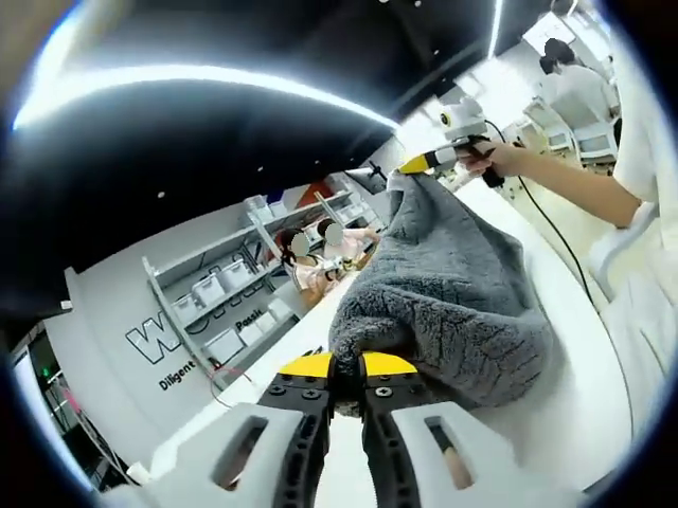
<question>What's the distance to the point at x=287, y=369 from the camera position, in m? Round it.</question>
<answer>I'd say 0.09 m.</answer>
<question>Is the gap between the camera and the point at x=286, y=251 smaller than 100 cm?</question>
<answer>no</answer>
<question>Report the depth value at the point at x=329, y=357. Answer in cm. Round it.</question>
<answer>Around 10 cm.</answer>
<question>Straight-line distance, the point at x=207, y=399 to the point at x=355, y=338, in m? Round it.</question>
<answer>Looks like 2.70 m.</answer>
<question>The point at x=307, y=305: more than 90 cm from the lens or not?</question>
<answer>yes</answer>
